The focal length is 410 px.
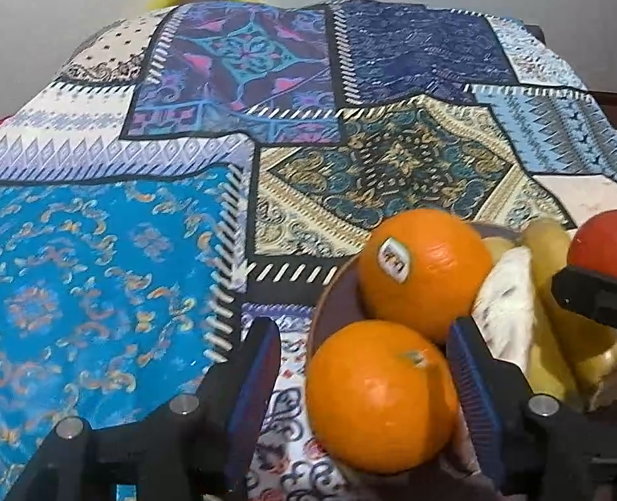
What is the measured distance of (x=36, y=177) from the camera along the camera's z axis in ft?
0.934

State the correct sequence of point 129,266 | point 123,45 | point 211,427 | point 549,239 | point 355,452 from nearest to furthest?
point 211,427 → point 355,452 → point 549,239 → point 129,266 → point 123,45

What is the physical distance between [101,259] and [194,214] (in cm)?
6.9

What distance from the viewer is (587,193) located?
28.4cm

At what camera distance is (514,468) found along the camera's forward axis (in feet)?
0.197

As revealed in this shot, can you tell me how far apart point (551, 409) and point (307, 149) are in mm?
292

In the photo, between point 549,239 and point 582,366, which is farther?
point 549,239

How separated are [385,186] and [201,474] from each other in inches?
9.97

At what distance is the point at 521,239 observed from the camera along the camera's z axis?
215mm

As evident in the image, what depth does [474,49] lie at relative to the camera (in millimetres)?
414

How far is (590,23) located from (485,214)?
66.31 inches

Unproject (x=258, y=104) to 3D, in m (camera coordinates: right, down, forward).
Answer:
(-0.049, -0.133, 0.358)

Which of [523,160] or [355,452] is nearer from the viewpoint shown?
[355,452]

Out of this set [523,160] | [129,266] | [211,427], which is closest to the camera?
[211,427]

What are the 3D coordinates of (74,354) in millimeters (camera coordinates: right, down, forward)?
(-128, 57, 190)

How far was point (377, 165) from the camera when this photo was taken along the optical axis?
0.310 metres

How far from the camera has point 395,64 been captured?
0.402 meters

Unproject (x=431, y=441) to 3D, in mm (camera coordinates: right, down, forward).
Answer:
(43, 72, 136)

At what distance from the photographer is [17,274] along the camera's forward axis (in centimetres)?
20.9

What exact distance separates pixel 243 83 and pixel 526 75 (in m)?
0.324

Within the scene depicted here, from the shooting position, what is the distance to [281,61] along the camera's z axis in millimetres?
400

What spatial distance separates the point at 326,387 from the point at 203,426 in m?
0.071

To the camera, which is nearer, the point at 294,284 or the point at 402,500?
the point at 402,500
